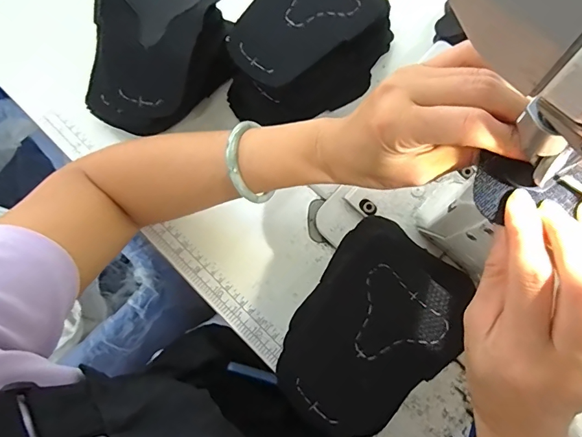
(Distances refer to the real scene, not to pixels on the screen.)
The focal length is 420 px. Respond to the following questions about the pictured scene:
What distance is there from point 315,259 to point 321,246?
14 mm

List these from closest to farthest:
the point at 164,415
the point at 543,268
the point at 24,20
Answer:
the point at 543,268
the point at 164,415
the point at 24,20

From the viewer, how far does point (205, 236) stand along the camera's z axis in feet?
1.322

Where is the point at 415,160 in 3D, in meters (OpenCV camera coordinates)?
(0.070, -0.032, 0.228)

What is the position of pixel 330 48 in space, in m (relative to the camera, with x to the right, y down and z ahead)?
(0.035, -0.149, 0.362)

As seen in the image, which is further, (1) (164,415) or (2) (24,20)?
(2) (24,20)

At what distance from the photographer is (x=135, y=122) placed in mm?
390

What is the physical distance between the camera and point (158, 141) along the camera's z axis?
1.082 feet

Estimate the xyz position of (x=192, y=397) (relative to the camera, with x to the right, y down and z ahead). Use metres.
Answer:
(-0.068, 0.125, 0.298)

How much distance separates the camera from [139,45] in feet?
1.228

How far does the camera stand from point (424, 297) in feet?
0.992

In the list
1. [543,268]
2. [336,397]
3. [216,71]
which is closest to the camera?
[543,268]

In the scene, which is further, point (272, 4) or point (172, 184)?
point (272, 4)

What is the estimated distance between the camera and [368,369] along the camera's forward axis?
30.1cm

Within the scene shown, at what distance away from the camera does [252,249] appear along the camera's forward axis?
0.394 meters

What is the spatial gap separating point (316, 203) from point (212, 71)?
6.42 inches

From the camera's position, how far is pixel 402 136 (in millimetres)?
205

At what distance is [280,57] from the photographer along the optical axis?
0.369 meters

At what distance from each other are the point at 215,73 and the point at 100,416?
12.27 inches

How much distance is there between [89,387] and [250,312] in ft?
0.503

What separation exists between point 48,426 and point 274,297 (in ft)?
0.658

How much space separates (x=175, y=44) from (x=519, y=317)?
33.8cm

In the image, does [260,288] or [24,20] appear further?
[24,20]
